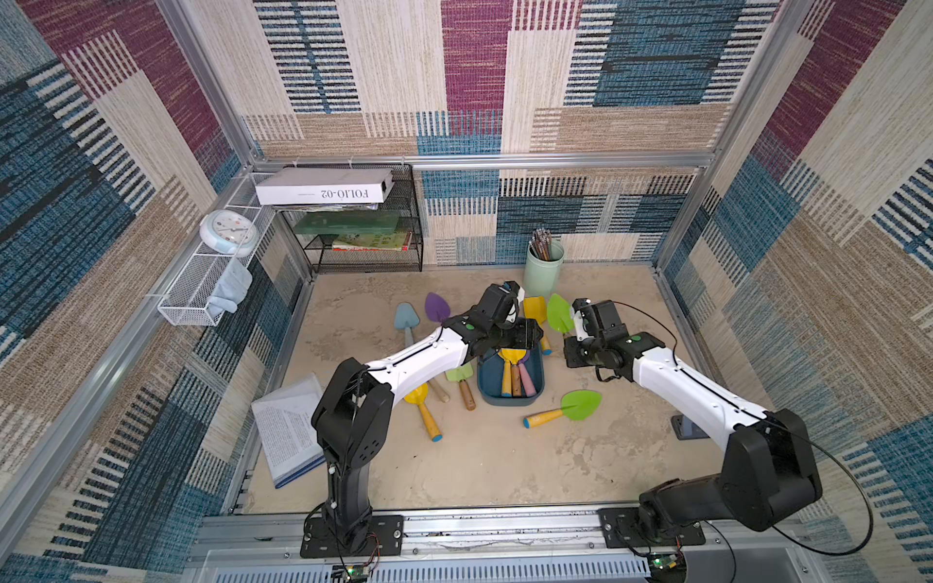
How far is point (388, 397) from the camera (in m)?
0.49
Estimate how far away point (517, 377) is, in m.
0.95
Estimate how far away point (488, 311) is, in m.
0.69
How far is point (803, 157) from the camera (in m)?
0.73
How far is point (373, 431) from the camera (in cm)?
48.5
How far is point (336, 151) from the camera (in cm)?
94.2
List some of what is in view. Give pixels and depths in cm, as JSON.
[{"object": "mint green pencil cup", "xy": [542, 278], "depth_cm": 109.1}, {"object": "green trowel yellow handle", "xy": [577, 405], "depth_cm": 92.8}, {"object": "colored pencils bundle", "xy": [541, 241], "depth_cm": 105.2}, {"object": "white folio box", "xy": [368, 186], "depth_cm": 80.0}, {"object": "black wire shelf rack", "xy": [386, 237], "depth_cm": 103.8}, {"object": "green book on shelf", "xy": [310, 224], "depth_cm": 100.7}]
